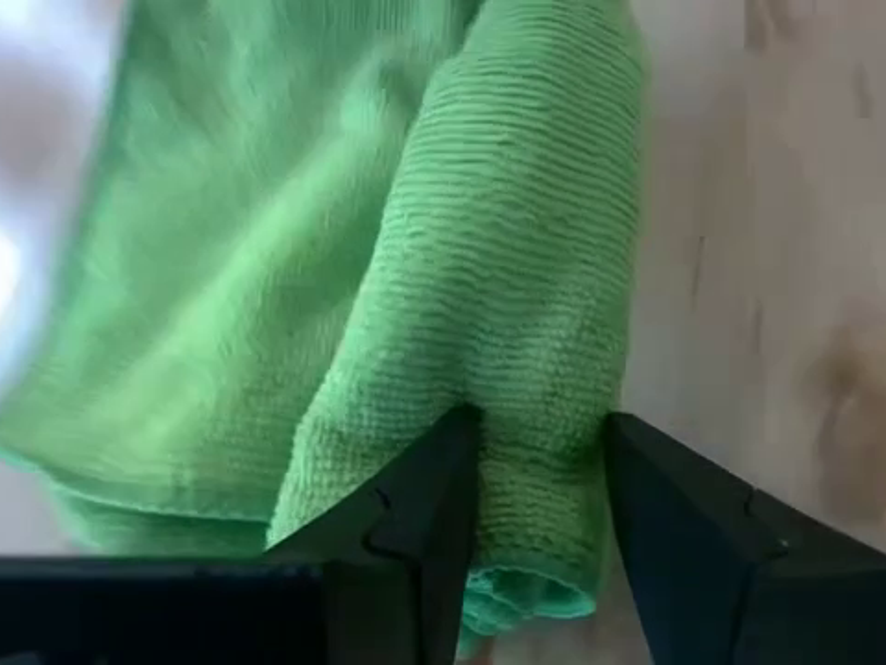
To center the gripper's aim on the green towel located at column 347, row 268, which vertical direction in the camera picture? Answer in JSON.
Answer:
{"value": "up"}
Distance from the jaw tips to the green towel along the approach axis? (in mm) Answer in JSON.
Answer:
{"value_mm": 36}
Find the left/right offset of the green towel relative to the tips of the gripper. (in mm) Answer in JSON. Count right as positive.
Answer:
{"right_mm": -44}
